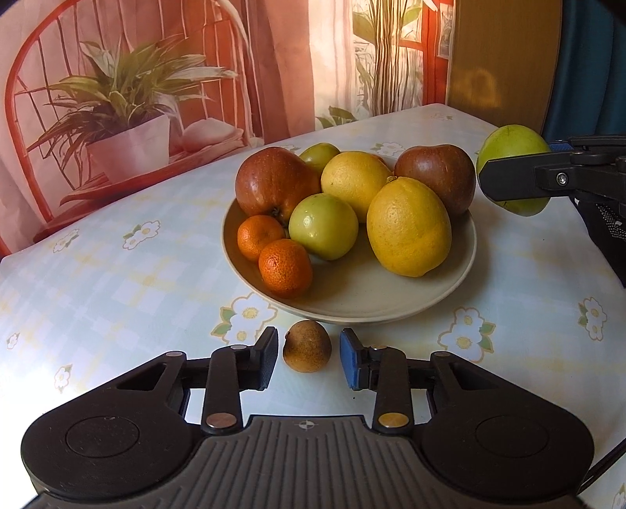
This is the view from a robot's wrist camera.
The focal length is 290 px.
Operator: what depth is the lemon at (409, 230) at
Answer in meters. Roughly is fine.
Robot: 0.16 meters
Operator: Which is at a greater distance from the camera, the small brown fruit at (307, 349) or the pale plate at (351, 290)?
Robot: The pale plate
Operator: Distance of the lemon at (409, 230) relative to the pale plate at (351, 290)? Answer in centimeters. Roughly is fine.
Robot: 5 centimeters
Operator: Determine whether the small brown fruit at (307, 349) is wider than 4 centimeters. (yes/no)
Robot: No
